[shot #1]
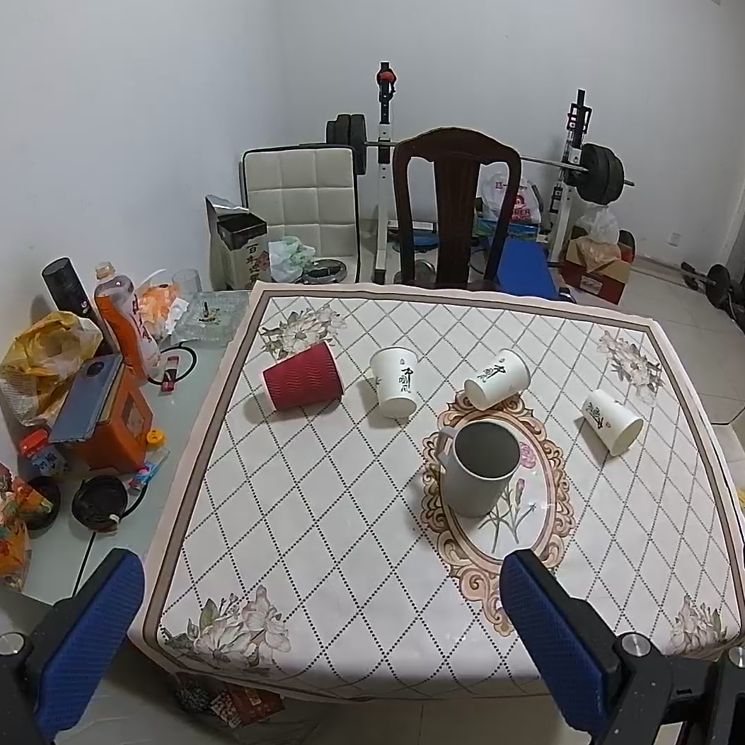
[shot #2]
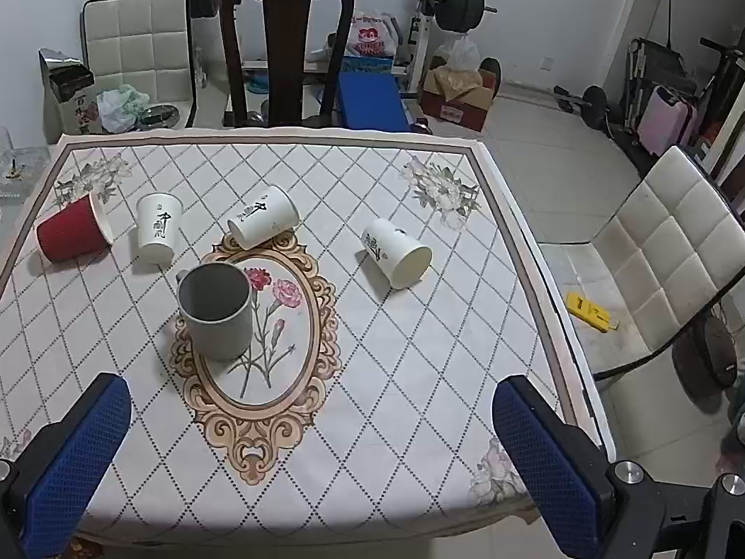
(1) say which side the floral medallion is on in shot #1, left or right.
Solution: Right.
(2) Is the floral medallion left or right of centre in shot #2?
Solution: Left.
